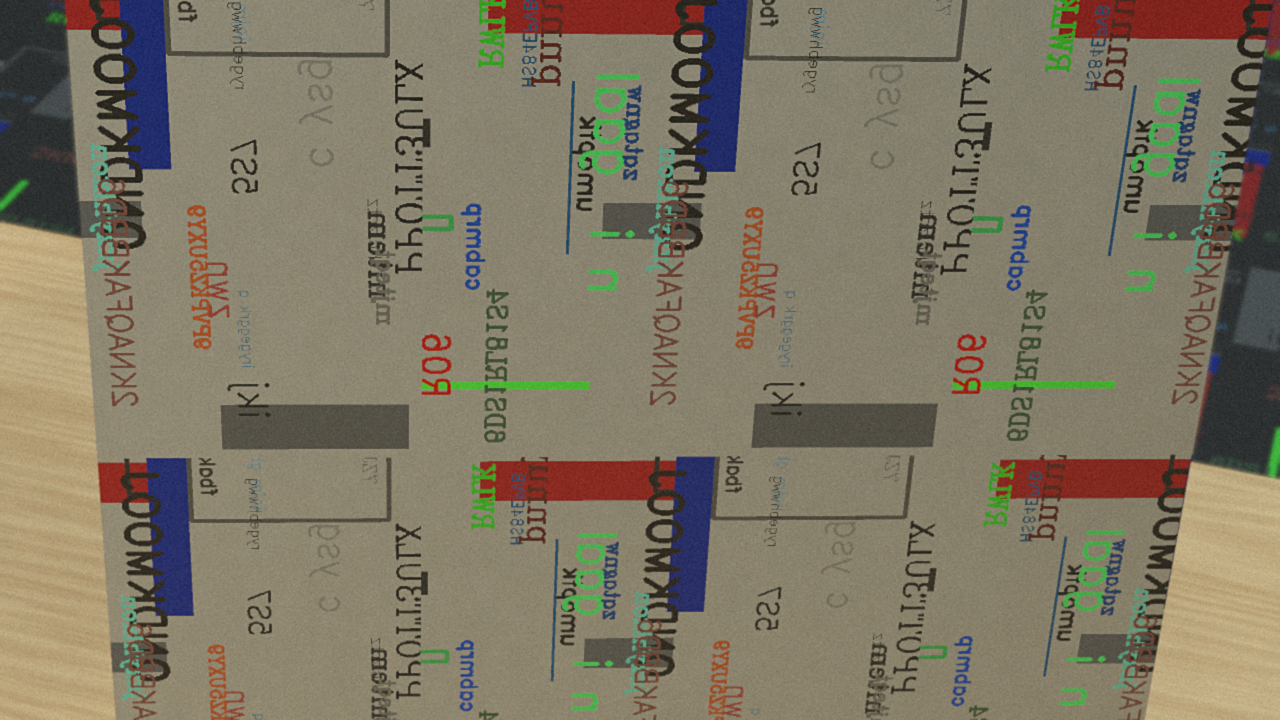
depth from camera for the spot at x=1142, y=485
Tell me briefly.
Somewhere near 17.9 inches.

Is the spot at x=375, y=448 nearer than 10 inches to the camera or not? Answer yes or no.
no

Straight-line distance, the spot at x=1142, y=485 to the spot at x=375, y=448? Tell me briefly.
Roughly 4.7 inches in a straight line.

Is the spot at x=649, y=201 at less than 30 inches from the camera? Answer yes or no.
yes

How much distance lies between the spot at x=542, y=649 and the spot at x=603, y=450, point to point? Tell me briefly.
It comes to 1.5 inches.

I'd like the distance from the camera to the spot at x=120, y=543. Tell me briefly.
It's 17.6 inches away.

